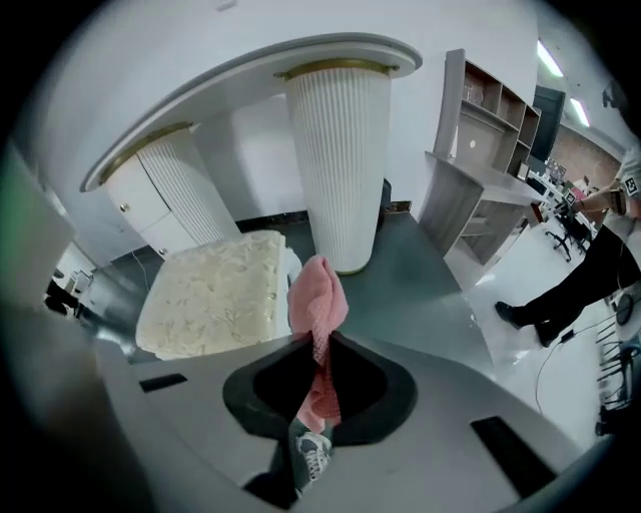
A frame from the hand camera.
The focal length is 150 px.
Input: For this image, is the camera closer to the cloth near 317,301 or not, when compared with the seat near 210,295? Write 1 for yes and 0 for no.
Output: 1
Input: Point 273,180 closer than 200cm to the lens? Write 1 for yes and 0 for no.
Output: 1
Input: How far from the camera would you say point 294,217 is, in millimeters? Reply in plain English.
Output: From where the picture was taken, point 294,217 is about 1000mm away.
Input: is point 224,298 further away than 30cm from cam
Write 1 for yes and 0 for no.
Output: 0
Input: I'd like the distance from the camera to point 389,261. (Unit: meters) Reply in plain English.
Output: In camera coordinates, point 389,261 has a depth of 0.733m.
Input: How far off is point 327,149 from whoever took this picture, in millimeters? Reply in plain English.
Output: Relative to the camera, point 327,149 sits at a depth of 321mm.
